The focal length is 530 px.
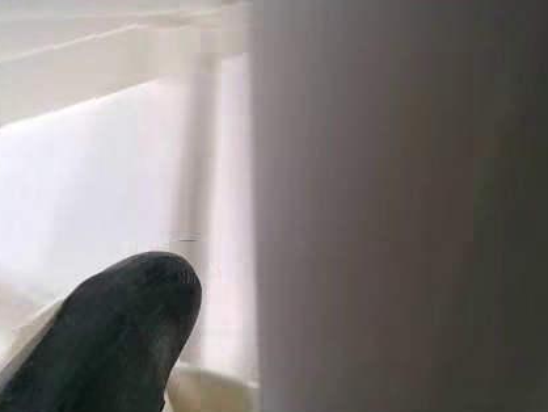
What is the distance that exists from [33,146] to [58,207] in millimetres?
66

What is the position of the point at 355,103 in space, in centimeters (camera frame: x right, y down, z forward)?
(0.9, -1.1, 5.5)

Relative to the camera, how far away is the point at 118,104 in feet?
1.004

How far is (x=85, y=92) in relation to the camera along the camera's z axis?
1.020 feet

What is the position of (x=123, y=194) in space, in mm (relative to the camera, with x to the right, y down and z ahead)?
(-64, -5, 231)

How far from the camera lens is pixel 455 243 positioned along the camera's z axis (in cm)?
4.9

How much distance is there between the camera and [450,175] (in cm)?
4.7

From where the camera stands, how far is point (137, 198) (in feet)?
0.746

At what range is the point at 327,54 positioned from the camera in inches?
2.39

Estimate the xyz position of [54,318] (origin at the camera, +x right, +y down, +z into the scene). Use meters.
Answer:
(-0.028, 0.014, 0.069)

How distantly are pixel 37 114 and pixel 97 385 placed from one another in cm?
27.5

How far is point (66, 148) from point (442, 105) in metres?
0.255

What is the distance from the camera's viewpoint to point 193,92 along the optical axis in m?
0.296

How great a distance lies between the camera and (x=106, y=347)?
6.3cm

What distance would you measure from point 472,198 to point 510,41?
0.014 meters

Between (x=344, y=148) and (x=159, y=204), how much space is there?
0.172 m

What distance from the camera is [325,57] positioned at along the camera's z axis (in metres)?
0.061
